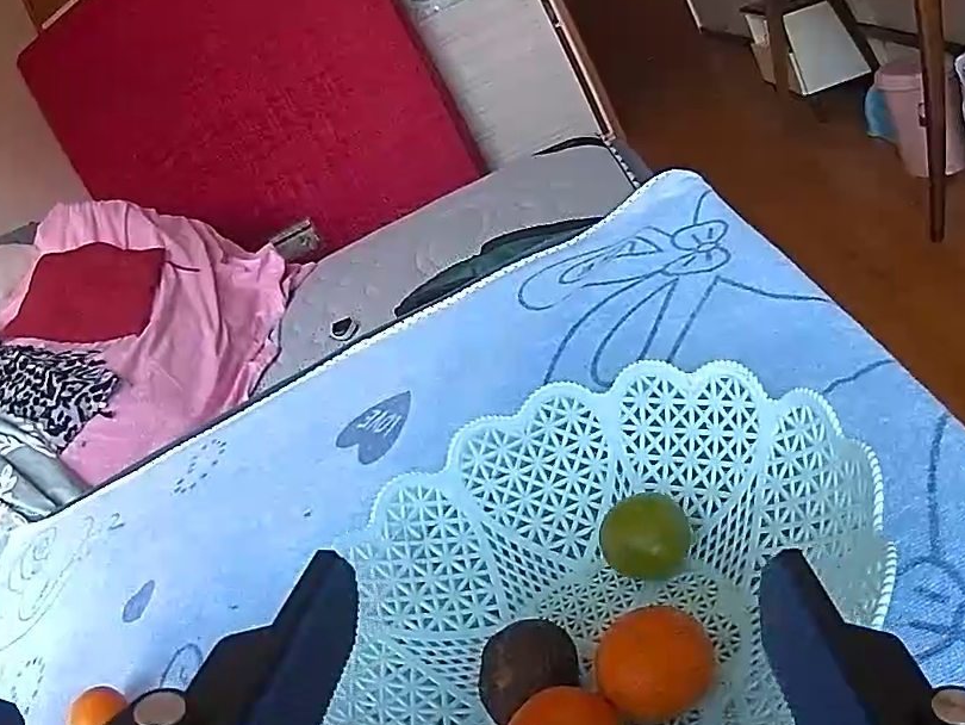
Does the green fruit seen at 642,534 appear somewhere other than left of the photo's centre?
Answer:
yes
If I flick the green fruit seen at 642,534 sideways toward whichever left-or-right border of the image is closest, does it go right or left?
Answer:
right
